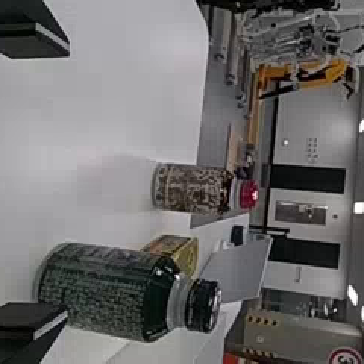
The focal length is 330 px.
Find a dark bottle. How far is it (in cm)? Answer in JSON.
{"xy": [106, 290], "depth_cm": 23.2}
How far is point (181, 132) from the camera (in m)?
0.527
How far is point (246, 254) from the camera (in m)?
1.133
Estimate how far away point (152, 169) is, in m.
0.432
